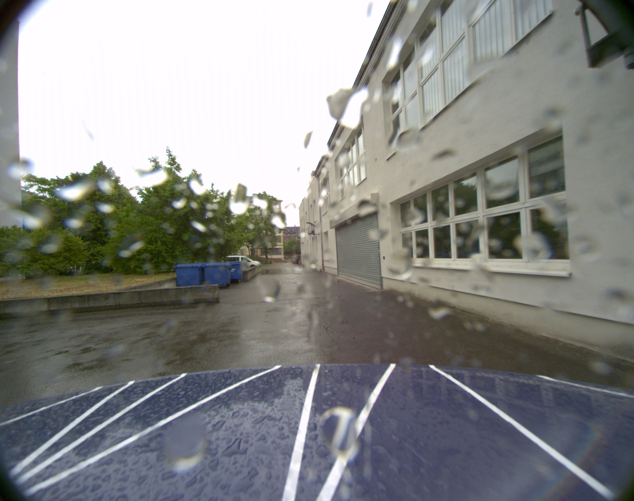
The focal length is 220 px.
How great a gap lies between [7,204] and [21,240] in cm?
675

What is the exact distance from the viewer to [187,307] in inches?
267

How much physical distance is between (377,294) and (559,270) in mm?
5001

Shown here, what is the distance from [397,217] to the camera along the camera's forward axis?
7688mm

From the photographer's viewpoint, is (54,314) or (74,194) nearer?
(54,314)

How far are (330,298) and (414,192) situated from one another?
4183 mm

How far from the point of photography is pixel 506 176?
4538 millimetres

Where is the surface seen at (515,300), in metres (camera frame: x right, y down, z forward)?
(3.26, 0.78, 3.67)

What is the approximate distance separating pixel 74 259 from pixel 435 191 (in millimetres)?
20488

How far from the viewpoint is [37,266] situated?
12.5 metres

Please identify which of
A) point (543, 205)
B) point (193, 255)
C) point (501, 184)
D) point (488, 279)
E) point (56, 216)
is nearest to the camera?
point (543, 205)

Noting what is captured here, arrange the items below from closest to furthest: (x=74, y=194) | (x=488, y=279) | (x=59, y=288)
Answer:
(x=488, y=279), (x=59, y=288), (x=74, y=194)

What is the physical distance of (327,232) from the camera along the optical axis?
713 inches

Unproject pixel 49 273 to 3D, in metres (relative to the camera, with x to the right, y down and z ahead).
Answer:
(-16.37, 1.25, 13.54)

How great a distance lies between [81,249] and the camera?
1531 centimetres

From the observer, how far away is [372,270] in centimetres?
959

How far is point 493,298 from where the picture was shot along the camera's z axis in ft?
13.4

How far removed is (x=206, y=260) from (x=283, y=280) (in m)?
6.21

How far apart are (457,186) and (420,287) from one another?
2.75 metres

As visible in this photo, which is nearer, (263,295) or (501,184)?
(501,184)

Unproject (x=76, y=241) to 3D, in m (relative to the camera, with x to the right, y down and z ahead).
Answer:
(-15.40, -0.75, 14.20)

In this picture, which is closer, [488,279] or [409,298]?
[488,279]

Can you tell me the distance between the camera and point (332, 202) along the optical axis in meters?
15.2
